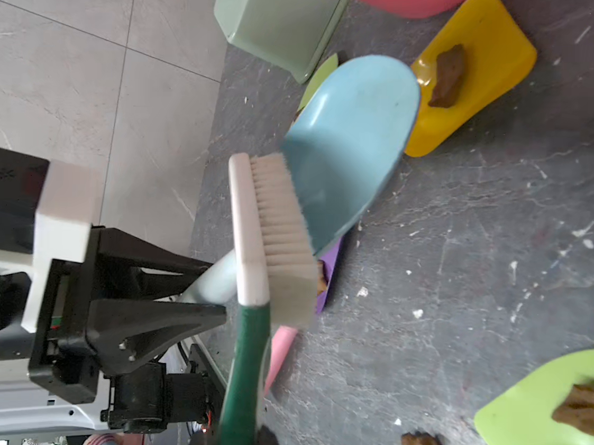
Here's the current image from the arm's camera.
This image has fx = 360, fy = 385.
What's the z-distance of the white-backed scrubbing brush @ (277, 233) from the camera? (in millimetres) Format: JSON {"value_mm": 123}
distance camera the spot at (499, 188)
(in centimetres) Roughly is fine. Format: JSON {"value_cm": 23}
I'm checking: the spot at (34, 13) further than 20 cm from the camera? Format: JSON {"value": true}
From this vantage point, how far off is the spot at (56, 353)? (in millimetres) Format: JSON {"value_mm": 167}
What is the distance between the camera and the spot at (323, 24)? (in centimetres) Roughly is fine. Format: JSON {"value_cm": 38}
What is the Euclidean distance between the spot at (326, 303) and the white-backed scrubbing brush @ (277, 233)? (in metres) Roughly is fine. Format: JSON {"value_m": 0.22}
